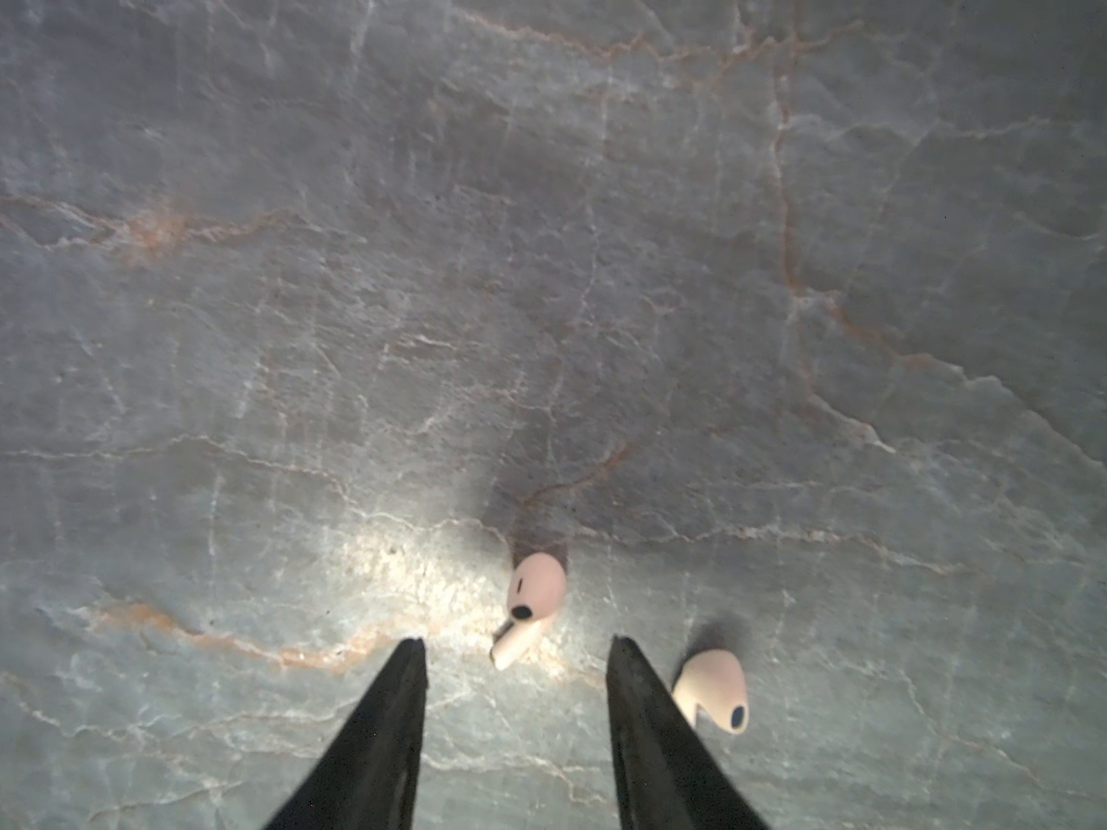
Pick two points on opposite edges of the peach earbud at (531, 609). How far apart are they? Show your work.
Actual span ~ 2.8 cm
Endpoints: (518, 657), (548, 554)
Apparent span = sqrt((548 - 518)**2 + (657 - 554)**2) = 107 px
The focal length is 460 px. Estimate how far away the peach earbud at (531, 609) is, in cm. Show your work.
Depth = focal length * actual span / apparent span = 460 * 2.8 / 107 = 12.0 cm
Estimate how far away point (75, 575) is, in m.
0.132
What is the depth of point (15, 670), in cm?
13.9
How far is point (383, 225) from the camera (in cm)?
11.0
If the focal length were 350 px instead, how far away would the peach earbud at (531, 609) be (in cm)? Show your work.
Depth = focal length * actual span / apparent span = 350 * 2.8 / 107 = 9.2 cm
